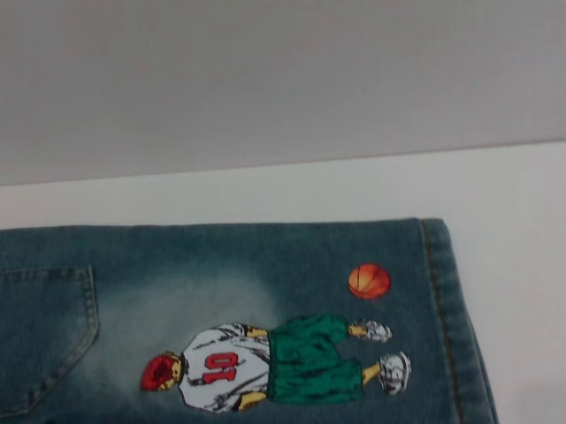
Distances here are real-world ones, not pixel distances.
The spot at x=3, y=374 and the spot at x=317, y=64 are 10.0 inches apart.
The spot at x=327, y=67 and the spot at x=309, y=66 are 0.4 inches apart.
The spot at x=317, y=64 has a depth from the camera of 12.8 inches.
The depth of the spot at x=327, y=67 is 12.8 inches.
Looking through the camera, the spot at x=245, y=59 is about 12.7 inches away.
